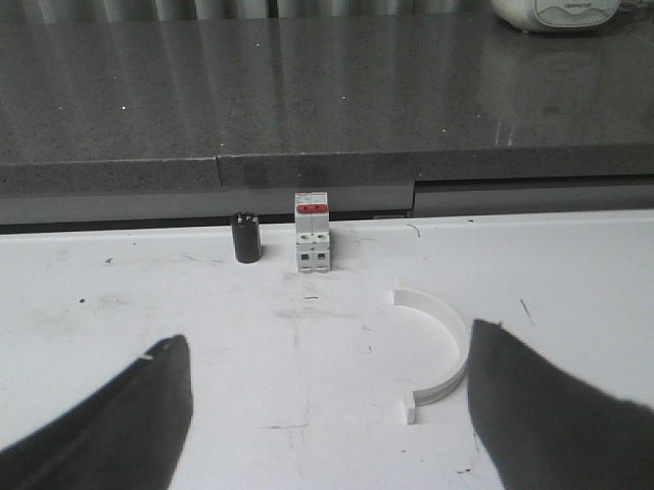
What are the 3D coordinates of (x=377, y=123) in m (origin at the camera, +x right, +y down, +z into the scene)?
(0.066, -0.136, 0.622)

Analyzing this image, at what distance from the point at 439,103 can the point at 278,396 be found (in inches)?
17.23

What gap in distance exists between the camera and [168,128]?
24.40 inches

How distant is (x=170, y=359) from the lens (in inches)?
3.96

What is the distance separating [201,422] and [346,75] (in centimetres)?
55.1

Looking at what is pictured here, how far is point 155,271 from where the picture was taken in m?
0.551

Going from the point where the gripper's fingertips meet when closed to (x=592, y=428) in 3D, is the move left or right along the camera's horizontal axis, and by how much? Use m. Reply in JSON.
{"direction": "right", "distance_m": 0.036}

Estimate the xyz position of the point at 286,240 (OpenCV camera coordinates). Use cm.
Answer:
(-4.4, 0.9, 59.1)

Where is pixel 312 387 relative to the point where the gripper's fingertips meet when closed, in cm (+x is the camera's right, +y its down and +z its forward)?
(-1.3, 9.8, 30.8)

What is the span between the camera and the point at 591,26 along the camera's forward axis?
0.885m

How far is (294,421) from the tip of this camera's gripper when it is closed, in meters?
0.307

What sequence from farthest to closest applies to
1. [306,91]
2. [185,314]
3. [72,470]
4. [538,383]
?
[306,91]
[185,314]
[538,383]
[72,470]

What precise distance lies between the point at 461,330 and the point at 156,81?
0.576m

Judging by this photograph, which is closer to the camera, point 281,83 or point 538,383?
point 538,383

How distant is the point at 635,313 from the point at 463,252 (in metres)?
0.171

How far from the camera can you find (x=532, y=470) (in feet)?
0.287

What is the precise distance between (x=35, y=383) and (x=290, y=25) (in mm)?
816

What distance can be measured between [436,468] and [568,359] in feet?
0.537

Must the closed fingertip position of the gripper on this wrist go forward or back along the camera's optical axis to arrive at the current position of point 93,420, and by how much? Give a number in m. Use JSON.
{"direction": "back", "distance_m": 0.038}

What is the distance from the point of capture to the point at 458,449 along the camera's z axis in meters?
0.377

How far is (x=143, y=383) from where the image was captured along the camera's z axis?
0.090 metres

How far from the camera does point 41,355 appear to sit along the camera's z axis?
0.458 m

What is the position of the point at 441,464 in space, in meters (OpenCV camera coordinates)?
(0.085, 0.168, 0.367)

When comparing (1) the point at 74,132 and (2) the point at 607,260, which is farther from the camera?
(1) the point at 74,132

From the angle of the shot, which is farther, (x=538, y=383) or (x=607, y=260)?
(x=607, y=260)

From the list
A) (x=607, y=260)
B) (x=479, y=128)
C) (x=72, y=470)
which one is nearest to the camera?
(x=72, y=470)

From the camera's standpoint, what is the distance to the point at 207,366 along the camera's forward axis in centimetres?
44.4
